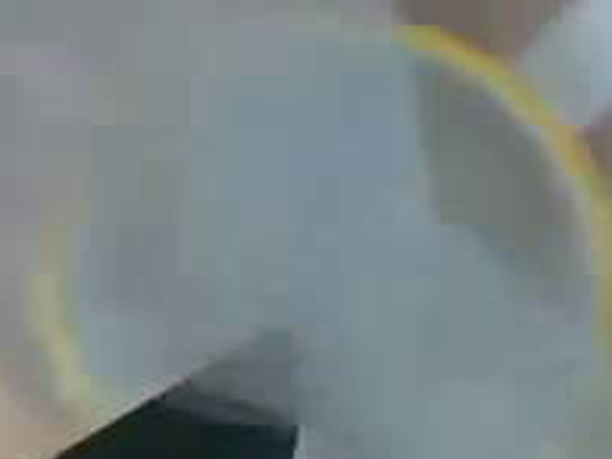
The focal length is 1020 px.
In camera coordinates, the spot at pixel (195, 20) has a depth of 0.25 m.
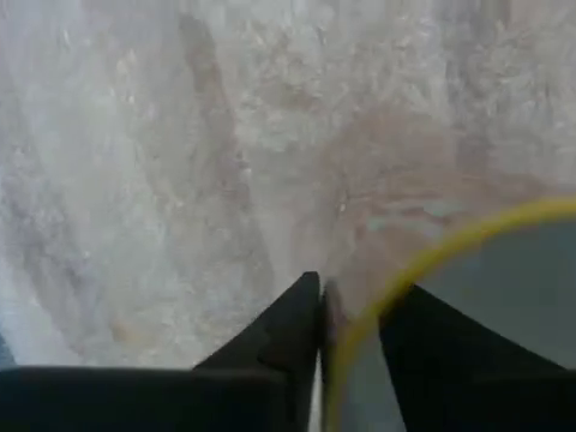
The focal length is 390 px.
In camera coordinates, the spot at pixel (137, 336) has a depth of 0.18 m.
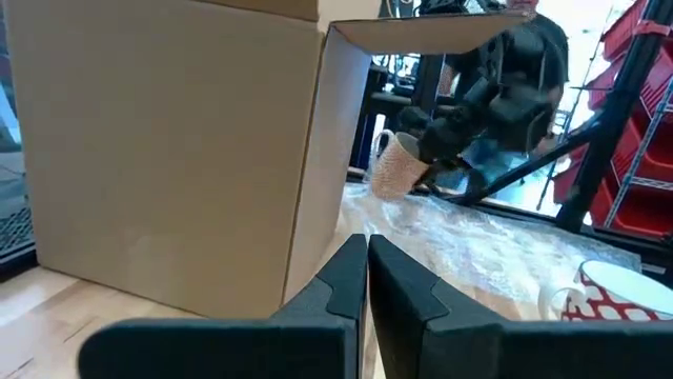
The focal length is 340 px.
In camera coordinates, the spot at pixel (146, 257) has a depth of 0.33 m.
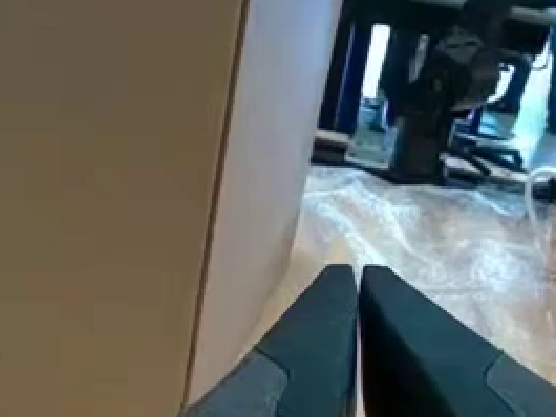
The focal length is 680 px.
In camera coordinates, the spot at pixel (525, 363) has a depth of 0.46 m.
